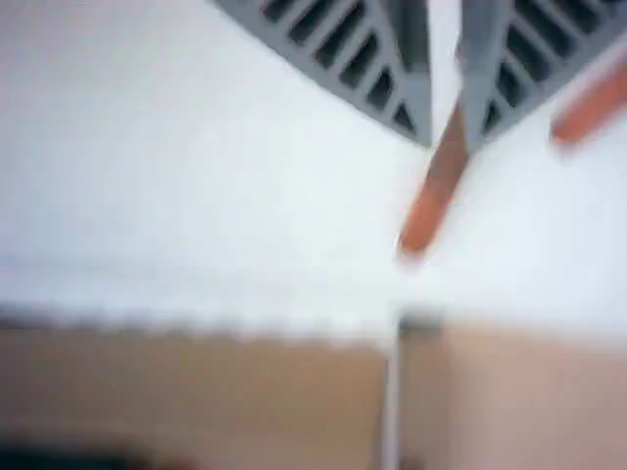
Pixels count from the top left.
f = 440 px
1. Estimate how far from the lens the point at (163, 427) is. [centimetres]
Looks like 18.4 centimetres.
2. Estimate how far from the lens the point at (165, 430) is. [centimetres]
Looks like 18.3 centimetres.
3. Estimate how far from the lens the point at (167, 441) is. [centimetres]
Looks like 18.1 centimetres.
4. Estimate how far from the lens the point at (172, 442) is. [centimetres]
Looks like 18.1 centimetres.
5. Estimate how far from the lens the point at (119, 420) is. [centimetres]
Looks like 18.3 centimetres.
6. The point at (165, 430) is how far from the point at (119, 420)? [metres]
About 0.019 metres apart.
